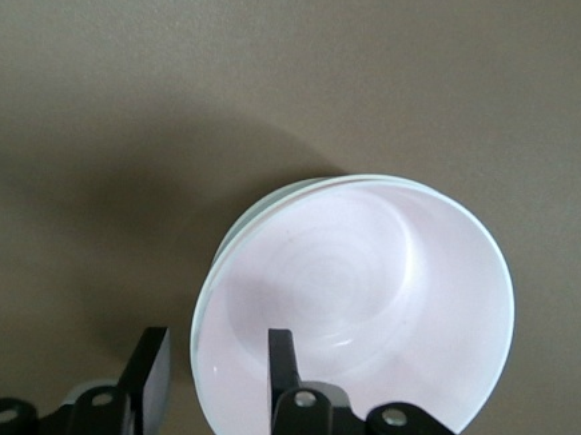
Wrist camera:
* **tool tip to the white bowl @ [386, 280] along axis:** 64 millimeters.
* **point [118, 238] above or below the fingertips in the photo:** Above.
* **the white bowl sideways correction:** 70 millimeters right.
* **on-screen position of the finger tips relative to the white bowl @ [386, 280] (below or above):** Below.
